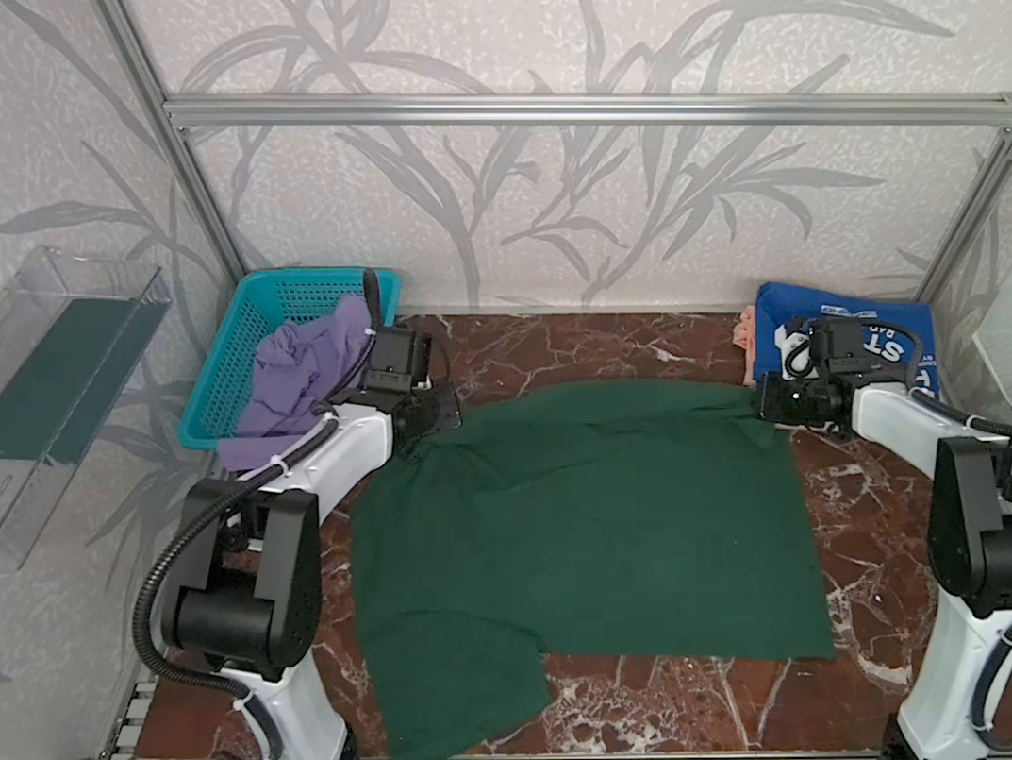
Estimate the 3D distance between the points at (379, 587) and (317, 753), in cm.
30.5
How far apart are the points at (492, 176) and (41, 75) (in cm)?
56.5
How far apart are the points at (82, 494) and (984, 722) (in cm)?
98.7
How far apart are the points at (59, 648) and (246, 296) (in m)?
0.557
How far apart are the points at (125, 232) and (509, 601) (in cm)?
70.4
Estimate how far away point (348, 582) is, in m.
0.923
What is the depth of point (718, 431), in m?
1.064
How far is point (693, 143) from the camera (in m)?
1.045
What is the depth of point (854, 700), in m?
0.832
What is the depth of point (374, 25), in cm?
90.5
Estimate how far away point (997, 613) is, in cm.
55.9
